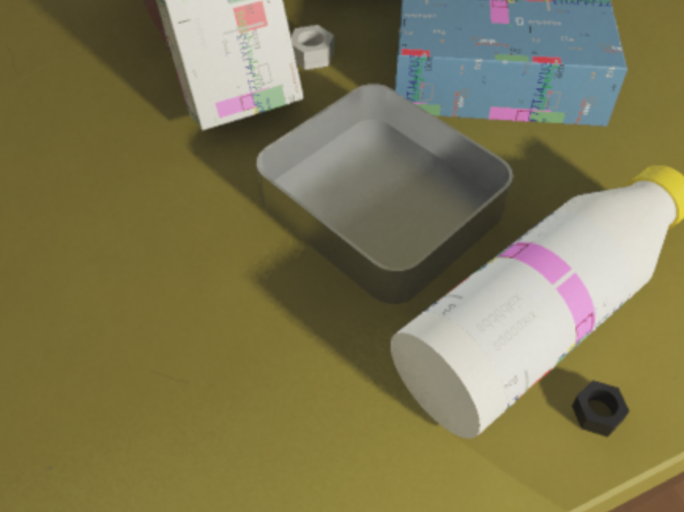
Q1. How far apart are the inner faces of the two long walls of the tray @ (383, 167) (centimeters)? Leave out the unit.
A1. 9

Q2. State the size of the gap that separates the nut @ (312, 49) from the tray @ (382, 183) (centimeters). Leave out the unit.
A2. 6

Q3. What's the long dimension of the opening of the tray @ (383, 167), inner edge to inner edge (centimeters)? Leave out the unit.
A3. 10

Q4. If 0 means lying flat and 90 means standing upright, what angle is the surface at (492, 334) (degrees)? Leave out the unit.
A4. 16

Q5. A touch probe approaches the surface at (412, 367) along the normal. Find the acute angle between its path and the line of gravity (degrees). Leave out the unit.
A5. 90

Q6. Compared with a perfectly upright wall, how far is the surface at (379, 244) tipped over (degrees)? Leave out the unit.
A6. 90

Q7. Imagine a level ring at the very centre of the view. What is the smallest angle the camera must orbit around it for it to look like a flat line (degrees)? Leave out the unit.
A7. 53

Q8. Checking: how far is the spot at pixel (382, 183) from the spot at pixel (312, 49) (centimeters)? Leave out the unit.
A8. 11

